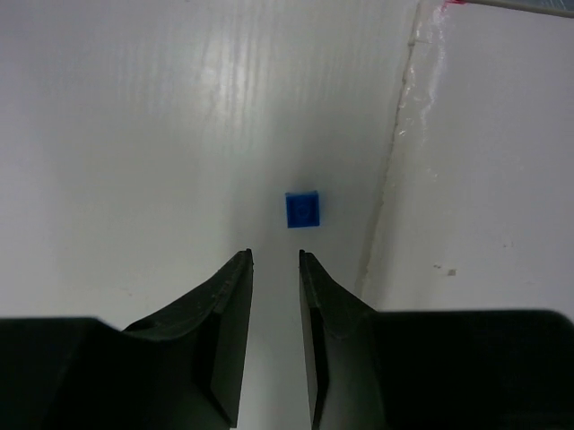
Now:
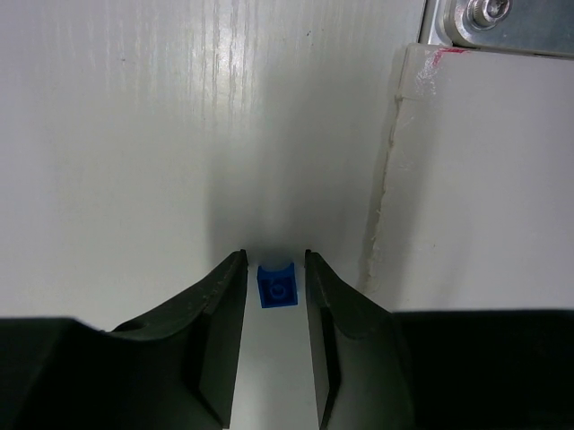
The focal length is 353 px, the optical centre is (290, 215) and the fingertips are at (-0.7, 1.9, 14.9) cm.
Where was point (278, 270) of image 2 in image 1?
[302, 193]
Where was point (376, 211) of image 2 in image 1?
[390, 142]
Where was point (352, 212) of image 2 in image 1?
[368, 144]
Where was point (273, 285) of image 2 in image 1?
[298, 206]
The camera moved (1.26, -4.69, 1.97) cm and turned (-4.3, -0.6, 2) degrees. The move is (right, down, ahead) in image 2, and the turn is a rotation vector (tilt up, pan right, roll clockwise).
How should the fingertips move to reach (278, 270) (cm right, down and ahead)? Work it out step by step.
Same point in image 1: (302, 193)
Lens distortion: small
Without the rotation = (302, 193) rotated by (4.3, 0.6, -2) degrees = (305, 166)
Disparity in y = 166 − 270 = -104 px
Pixels from centre = 166 − 215 = -49 px
Depth = (focal length × move down − pixels from centre × move ahead) ÷ disparity = (353 × (-4.69) − (-49) × 1.97) ÷ (-104) = (-1655.57 − (-96.53)) ÷ (-104) = -1559.04 ÷ (-104) = 15.0 cm
Right of the camera = (x − centre x) × depth ÷ focal length = (278 − 290) × 15.0 ÷ 353 = -0.5 cm
Down from the camera = (y − centre y) × depth ÷ focal length = (270 − 215) × 15.0 ÷ 353 = 2.3 cm
From the fingertips = (right, down, depth) − fingertips = (-0.5, 2.3, 15.0) − (-0.7, 1.9, 14.9) = (0.2, 0.4, 0.1) cm
Is that point where the fingertips would close? yes
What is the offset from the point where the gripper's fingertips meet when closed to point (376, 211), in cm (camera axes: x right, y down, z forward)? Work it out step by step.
Same point in image 1: (390, 142)
Lens distortion: small
Without the rotation = (390, 142) rotated by (4.3, 0.6, -2) degrees = (393, 110)
Disparity in y = 110 − 211 = -101 px
Pixels from centre = 110 − 215 = -105 px
Depth = (focal length × move down − pixels from centre × move ahead) ÷ disparity = (353 × (-4.69) − (-105) × 1.97) ÷ (-101) = (-1655.57 − (-206.85)) ÷ (-101) = -1448.72 ÷ (-101) = 14.3 cm
Right of the camera = (x − centre x) × depth ÷ focal length = (376 − 290) × 14.3 ÷ 353 = 3.5 cm
Down from the camera = (y − centre y) × depth ÷ focal length = (211 − 215) × 14.3 ÷ 353 = -0.2 cm
From the fingertips = (right, down, depth) − fingertips = (3.5, -0.2, 14.3) − (-0.7, 1.9, 14.9) = (4.2, -2.1, -0.6) cm
Is that point where the fingertips would close? maybe
